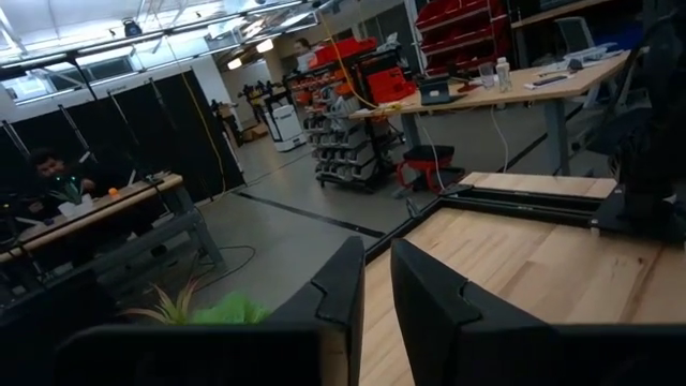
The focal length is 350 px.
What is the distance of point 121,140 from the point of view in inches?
144.05

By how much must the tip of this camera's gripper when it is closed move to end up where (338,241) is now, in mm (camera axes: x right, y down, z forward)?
(-65, 339, 2615)

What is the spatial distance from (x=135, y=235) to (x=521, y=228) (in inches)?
120.46

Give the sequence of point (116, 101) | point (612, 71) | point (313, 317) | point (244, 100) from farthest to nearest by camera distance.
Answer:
point (244, 100) > point (116, 101) > point (612, 71) > point (313, 317)

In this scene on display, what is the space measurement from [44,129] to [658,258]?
14.411ft

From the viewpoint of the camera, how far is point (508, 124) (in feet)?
11.949

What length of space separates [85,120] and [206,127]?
3.967ft

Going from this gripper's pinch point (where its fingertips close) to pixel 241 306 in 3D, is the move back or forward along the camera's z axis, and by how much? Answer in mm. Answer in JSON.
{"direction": "forward", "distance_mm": 281}

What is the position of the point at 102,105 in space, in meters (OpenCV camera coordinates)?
(-2.520, -0.938, 3.564)

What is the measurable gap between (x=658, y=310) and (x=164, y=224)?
9.856ft

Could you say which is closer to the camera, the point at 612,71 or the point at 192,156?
the point at 612,71

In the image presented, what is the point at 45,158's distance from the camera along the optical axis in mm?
2852

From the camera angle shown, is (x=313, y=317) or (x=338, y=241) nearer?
(x=313, y=317)

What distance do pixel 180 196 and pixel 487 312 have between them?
2947 millimetres

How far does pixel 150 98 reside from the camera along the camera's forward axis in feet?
12.567

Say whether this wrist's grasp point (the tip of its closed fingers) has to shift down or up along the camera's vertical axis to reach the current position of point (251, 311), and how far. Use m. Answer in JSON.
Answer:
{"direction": "down", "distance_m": 0.109}

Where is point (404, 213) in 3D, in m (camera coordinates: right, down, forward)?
(0.477, 0.143, 2.790)

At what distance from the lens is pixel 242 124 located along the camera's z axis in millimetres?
5241

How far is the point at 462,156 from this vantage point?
323.6 centimetres

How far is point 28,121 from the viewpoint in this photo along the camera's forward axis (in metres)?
3.225

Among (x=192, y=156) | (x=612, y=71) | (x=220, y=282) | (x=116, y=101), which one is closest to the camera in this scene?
(x=612, y=71)

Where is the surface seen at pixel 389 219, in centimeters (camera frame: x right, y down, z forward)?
(35.7, 18.7, 279.5)

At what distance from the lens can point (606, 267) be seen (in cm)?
48.2

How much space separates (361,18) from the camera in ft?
16.576

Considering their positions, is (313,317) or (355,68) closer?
(313,317)

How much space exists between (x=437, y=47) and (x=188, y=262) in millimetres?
4050

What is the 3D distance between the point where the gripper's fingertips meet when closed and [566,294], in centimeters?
47.0
